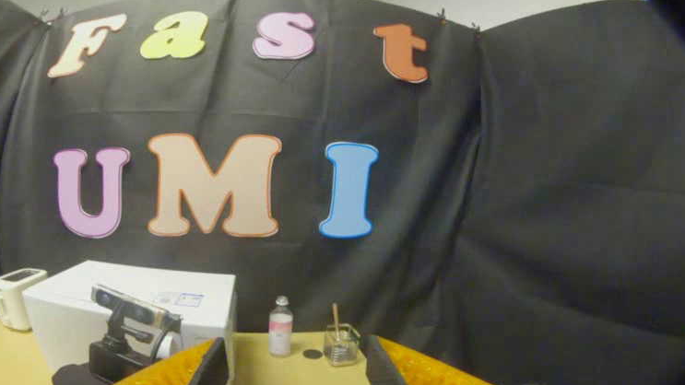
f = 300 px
The spot at (462,239) — depth in inches? 35.1
What is the Euclidean distance between the spot at (200,142) and the spot at (89,55) in inches? 23.6
Check which of the spot at (521,146) and the spot at (438,17) is farther from the camera. spot at (438,17)
